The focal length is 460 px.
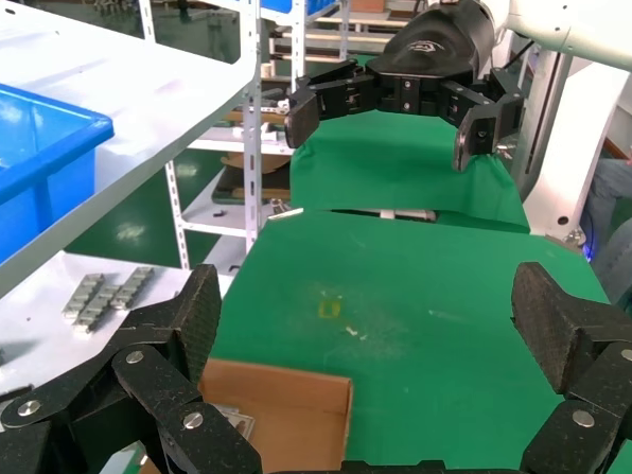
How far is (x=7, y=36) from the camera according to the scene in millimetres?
671

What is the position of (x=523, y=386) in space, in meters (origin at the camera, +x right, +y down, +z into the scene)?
(0.267, 0.193, 0.577)

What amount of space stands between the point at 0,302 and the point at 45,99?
0.650m

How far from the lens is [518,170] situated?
6.402ft

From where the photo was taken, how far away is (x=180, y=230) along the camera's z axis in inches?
71.50

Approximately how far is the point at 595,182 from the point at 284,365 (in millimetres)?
1786

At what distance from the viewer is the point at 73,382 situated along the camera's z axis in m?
0.101

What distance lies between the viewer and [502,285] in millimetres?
756

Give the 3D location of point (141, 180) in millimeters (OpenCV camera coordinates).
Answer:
(-165, -53, 445)

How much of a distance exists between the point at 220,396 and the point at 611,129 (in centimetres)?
401.6

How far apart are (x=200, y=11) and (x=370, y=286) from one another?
6068 millimetres

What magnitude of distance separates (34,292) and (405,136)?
1019 millimetres

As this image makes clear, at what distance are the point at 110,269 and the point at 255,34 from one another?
0.565m

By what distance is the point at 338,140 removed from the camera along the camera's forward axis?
136.9 centimetres

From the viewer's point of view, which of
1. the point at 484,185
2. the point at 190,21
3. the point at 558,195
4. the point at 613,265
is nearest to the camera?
the point at 484,185

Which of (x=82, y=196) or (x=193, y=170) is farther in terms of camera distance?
(x=193, y=170)

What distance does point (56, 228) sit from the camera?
340mm

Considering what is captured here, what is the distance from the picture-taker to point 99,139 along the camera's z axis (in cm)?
36.0

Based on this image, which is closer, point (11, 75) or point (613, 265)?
point (11, 75)

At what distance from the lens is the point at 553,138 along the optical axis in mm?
1811

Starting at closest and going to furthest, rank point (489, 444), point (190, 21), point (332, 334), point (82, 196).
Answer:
point (82, 196) → point (489, 444) → point (332, 334) → point (190, 21)

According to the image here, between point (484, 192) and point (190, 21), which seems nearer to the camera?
point (484, 192)

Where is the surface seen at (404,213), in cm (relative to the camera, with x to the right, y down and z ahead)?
(28.0, -7.3, 144.9)
